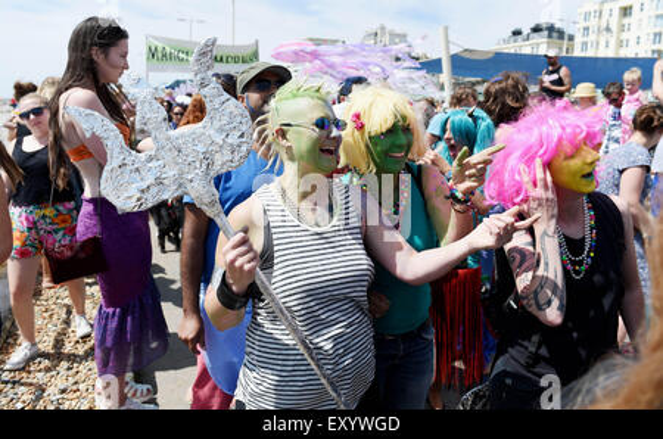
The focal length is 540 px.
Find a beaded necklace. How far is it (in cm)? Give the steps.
Position in the image: (588, 245)
Edges: (572, 276), (587, 196)
Apparent size = sqrt((587 - 572)^2 + (276 - 196)^2) = 81 px
Physical size: about 23.4 cm
Depth = focal length * physical size / apparent size = 540 * 23.4 / 81 = 156.0 cm
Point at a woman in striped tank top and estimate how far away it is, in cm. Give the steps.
Position in the image: (317, 264)
Edges: (296, 408), (320, 87)
Apparent size = sqrt((320 - 296)^2 + (408 - 87)^2) = 322 px
Physical size: about 87.9 cm
Depth = focal length * physical size / apparent size = 540 * 87.9 / 322 = 147.4 cm
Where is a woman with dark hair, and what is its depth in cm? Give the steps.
Position in the image: (117, 232)
Edges: (81, 22), (134, 405)
Apparent size = sqrt((134 - 81)^2 + (405 - 22)^2) = 387 px
Physical size: about 153.8 cm
Depth = focal length * physical size / apparent size = 540 * 153.8 / 387 = 214.6 cm
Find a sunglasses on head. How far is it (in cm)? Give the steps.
Position in the image: (321, 124)
Edges: (282, 125), (346, 124)
Apparent size = sqrt((346 - 282)^2 + (125 - 124)^2) = 64 px
Physical size: about 17.6 cm
Depth = focal length * physical size / apparent size = 540 * 17.6 / 64 = 148.5 cm
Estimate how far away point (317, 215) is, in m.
1.51
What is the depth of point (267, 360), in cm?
146.0
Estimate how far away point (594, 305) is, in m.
1.56
